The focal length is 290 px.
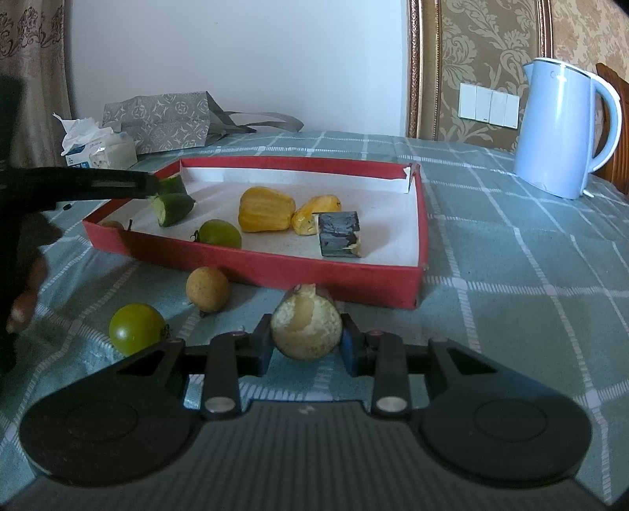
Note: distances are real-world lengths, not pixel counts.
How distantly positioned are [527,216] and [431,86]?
44.0 cm

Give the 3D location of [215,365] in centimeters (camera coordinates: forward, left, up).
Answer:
(7.3, 2.4, -3.2)

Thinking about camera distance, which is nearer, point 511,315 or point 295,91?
point 511,315

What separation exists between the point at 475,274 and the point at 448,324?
65 millimetres

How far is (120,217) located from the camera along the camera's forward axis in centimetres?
28.8

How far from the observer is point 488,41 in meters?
0.47

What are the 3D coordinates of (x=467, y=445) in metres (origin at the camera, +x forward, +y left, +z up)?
(0.039, -0.030, -0.036)

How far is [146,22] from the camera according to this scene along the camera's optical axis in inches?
25.00

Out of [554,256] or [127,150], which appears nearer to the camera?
[554,256]

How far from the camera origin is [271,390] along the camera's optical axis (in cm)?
13.6

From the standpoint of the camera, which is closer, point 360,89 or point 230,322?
point 230,322

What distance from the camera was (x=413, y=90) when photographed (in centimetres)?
57.5

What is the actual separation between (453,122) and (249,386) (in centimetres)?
71.7

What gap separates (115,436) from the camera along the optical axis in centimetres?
3.9

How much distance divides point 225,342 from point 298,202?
233 millimetres

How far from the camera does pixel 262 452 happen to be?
1.68 inches

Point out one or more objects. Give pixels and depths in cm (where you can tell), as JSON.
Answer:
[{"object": "light blue kettle", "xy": [566, 126]}, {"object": "pale peeled fruit", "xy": [307, 330], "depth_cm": 11.1}, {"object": "tray", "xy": [275, 261], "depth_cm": 17.9}, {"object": "brown longan", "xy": [206, 289], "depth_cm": 17.4}, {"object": "green fruit", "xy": [220, 234], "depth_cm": 21.2}]

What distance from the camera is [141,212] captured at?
12.32 inches
